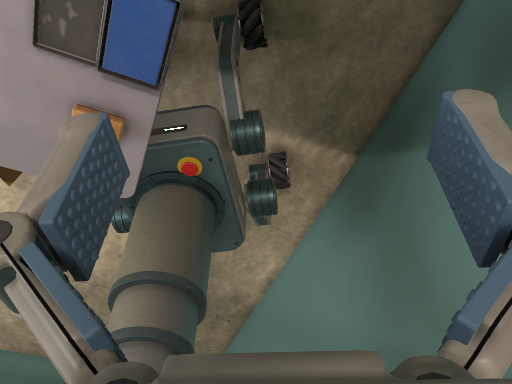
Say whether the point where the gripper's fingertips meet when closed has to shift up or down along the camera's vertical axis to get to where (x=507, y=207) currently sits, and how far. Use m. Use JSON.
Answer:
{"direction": "down", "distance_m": 0.021}

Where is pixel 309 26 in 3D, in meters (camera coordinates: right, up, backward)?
(0.129, 0.401, -1.058)

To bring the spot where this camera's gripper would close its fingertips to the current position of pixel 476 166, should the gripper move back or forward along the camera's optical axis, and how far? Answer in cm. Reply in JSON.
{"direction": "back", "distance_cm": 3.1}

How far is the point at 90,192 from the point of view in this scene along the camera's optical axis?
0.12m

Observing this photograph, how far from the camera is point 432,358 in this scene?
0.07 meters

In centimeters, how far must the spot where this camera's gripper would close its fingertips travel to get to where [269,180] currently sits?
86.7

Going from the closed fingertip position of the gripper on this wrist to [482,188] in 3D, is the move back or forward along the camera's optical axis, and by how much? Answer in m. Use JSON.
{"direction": "back", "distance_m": 0.032}

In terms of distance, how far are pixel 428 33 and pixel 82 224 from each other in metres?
1.13

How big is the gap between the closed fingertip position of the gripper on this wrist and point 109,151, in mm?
50

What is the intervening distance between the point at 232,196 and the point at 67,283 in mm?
822

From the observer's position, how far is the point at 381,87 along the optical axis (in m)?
1.17

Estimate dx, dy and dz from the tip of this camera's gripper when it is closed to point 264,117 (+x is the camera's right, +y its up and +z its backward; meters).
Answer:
(0.019, 0.192, -1.096)

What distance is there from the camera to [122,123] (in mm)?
544

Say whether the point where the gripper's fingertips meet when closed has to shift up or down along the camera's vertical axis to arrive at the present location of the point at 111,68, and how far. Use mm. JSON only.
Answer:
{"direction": "up", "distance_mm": 122}

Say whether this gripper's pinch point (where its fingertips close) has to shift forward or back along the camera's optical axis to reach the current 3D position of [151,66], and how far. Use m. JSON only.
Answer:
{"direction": "forward", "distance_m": 0.358}

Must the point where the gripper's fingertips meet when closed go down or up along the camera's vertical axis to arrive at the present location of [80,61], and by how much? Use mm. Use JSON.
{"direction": "up", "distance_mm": 130}

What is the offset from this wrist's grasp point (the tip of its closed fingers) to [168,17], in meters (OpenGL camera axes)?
(-0.097, 0.164, -0.321)

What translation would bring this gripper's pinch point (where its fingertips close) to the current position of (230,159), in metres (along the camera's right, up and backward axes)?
(-0.059, 0.050, -0.784)

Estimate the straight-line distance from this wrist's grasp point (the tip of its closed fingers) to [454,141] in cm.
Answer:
5.1

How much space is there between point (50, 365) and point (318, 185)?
1676 millimetres
